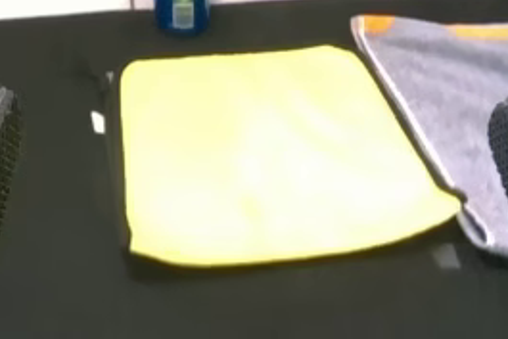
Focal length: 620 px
The estimated width of the yellow towel seen at (277, 175) is 28.8 cm.
In this image, the depth of the grey towel seen at (451, 69) is roughly 71.6 cm.
